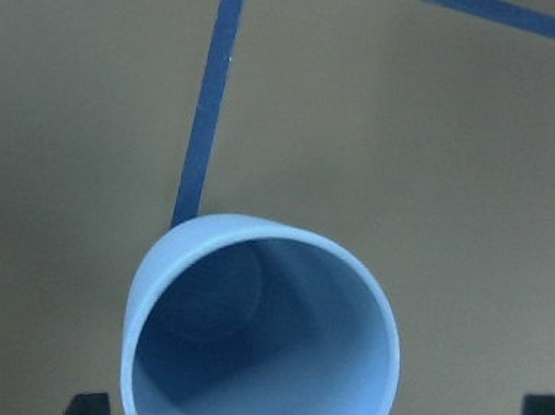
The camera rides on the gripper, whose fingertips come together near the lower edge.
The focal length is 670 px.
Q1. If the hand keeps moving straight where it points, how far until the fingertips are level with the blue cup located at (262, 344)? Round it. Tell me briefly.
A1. 11 cm ahead.

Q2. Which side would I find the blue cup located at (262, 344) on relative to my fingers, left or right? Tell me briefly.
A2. Hmm, left.

